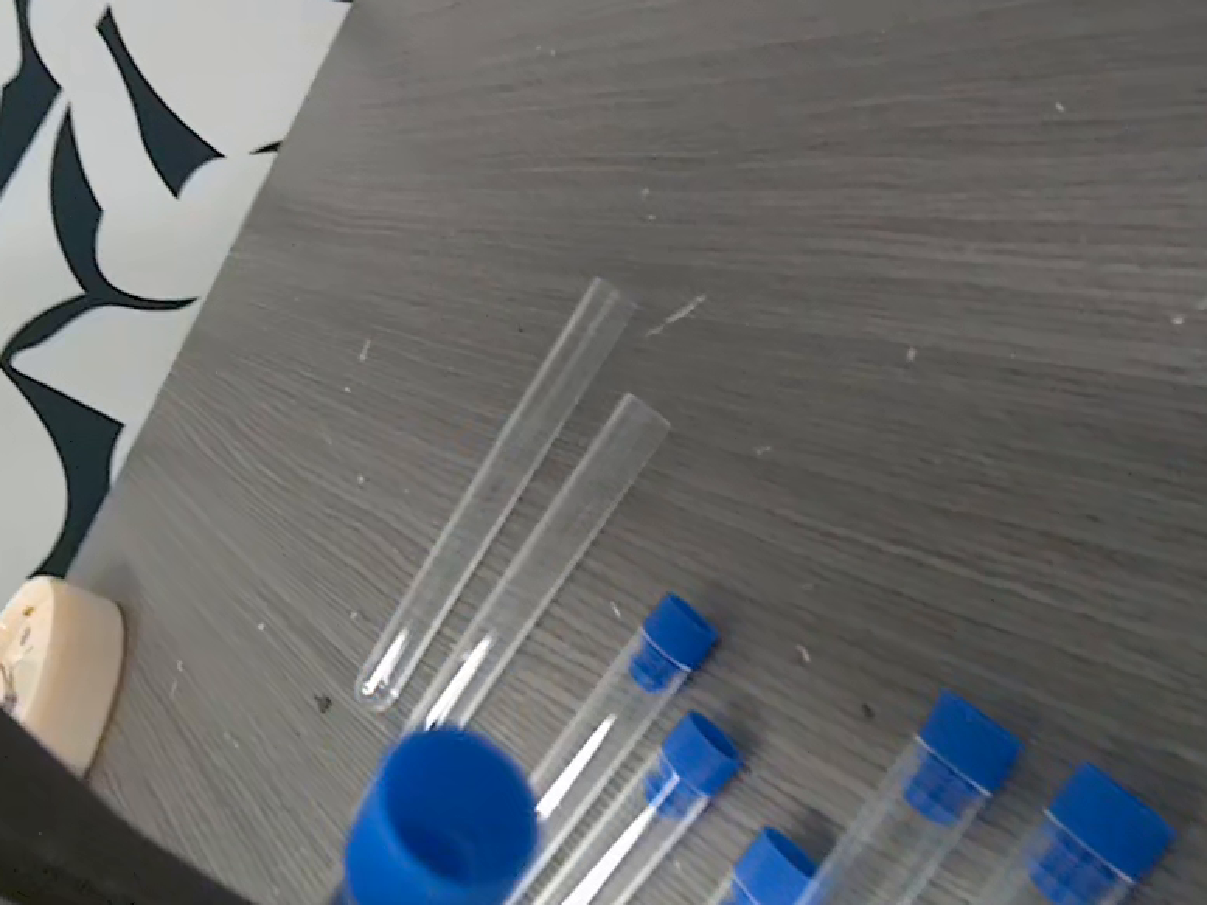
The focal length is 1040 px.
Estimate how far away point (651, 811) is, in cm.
25.3
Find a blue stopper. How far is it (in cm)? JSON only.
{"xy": [973, 747], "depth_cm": 19.5}
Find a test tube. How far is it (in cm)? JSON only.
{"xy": [591, 334], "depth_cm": 35.4}
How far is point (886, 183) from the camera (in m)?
0.279
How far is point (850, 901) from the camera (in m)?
0.207
